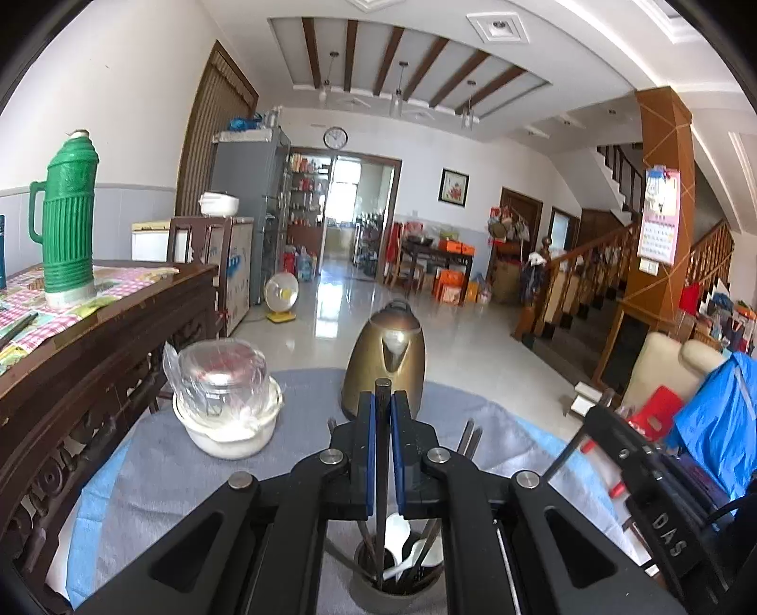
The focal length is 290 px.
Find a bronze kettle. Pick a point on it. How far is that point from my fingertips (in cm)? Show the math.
Where the fingertips would meet: at (377, 400), depth ≈ 13.1 cm
Bronze kettle: at (390, 347), depth ≈ 47.7 cm
Ahead = object depth - fingertip depth = 47.7 - 13.1 = 34.6 cm
Right of the fingertips ≈ 2.1 cm
Down from the fingertips ≈ 0.2 cm
Straight-line distance = √(ahead² + right² + down²) = √(34.6² + 2.1² + 0.2²) = 34.7 cm
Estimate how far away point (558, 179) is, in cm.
425.6
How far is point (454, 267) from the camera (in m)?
4.251
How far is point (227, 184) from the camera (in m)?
2.301
